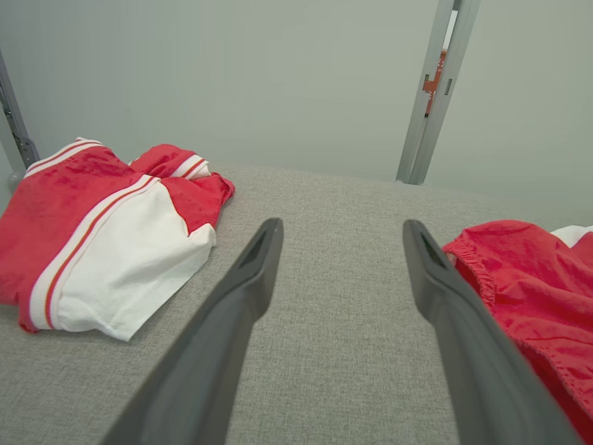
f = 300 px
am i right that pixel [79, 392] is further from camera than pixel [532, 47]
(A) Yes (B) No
B
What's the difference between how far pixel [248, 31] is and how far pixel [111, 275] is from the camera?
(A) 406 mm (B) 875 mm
A
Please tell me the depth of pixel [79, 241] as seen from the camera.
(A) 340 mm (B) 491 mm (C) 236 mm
C
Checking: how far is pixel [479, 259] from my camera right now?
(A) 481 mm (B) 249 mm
B
